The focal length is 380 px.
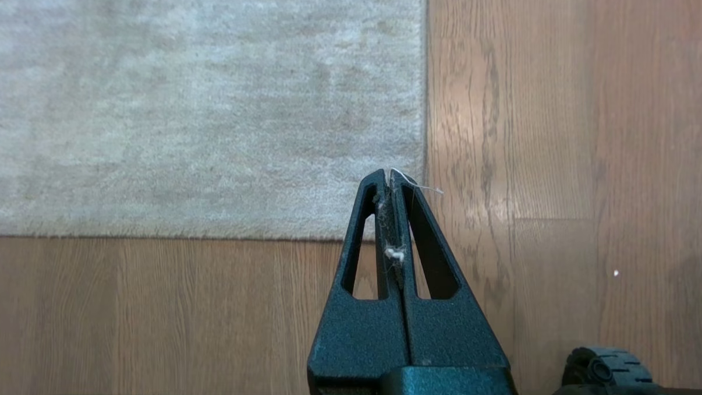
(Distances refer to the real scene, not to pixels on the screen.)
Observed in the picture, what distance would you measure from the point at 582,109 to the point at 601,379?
0.41m

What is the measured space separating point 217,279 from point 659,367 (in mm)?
705

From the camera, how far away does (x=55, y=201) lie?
24.87 inches

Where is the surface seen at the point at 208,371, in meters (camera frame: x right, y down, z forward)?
(-0.228, 0.277, 0.598)

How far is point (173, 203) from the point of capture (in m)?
0.62

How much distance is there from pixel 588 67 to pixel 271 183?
55.6cm

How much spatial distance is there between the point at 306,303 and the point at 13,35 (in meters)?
0.68

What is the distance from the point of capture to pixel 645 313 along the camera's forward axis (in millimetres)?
579

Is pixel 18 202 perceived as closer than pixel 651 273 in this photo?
No

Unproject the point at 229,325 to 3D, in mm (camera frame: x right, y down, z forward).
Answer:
(-194, 205, 603)

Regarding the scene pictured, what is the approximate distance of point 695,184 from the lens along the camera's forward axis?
59.4 cm

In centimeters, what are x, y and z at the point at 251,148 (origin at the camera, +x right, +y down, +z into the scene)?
(-16.3, -8.0, 61.8)

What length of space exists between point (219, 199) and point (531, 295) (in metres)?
0.52

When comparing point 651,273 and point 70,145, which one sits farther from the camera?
point 70,145

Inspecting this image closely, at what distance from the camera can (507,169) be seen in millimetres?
608

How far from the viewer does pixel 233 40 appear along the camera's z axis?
0.64 metres

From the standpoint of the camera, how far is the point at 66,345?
61.3 cm

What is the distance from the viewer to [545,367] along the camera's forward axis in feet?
1.90

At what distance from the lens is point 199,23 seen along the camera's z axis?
2.112ft
